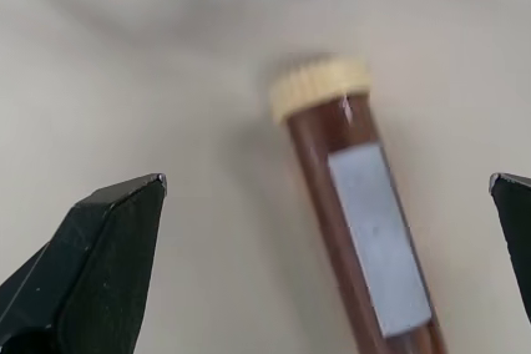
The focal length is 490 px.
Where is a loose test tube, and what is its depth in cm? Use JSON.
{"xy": [362, 247], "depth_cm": 15.5}
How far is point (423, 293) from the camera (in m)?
0.152
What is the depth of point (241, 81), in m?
0.181
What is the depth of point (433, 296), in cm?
16.4
